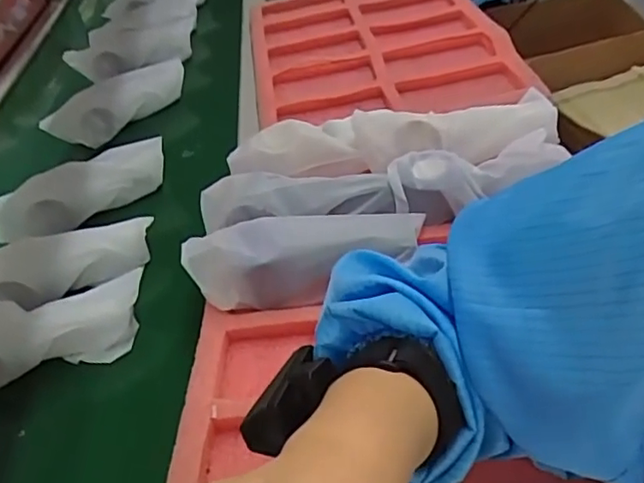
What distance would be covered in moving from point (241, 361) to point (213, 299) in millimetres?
56

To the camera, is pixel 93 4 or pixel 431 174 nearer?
pixel 431 174

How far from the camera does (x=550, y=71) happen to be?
1.158 m

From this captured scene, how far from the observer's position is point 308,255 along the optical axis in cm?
46.9

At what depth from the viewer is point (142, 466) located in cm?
56.7

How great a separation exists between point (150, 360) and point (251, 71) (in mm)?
448

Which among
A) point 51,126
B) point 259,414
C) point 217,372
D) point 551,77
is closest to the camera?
point 259,414

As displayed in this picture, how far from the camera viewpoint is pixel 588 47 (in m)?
1.149

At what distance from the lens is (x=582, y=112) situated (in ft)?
3.968

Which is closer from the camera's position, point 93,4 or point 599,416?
point 599,416

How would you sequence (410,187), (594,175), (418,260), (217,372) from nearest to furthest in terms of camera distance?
(594,175)
(418,260)
(217,372)
(410,187)

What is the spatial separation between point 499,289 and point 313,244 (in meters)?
0.198

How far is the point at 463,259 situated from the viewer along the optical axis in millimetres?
324

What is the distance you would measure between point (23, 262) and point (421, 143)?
1.264ft

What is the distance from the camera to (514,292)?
0.293 m

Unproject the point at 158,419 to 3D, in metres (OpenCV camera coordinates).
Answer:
(-0.160, 0.173, 0.563)

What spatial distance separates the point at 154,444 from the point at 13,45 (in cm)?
81.6

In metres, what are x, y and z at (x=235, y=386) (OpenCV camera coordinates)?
(-0.068, 0.113, 0.453)

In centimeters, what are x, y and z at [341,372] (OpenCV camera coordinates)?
(1.0, 7.0, 31.3)

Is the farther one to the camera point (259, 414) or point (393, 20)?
point (393, 20)

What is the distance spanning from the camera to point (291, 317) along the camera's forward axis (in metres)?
0.467

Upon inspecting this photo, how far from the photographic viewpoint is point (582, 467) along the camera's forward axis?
294 millimetres

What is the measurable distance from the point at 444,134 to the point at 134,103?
45.5 cm
